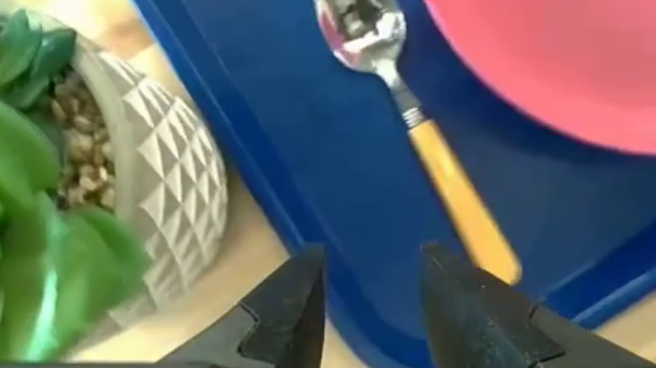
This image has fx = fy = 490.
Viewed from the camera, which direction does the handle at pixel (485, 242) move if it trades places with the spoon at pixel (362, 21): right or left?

left

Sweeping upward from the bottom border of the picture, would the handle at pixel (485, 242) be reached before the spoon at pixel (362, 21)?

yes

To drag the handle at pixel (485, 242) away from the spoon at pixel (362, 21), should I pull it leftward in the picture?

no

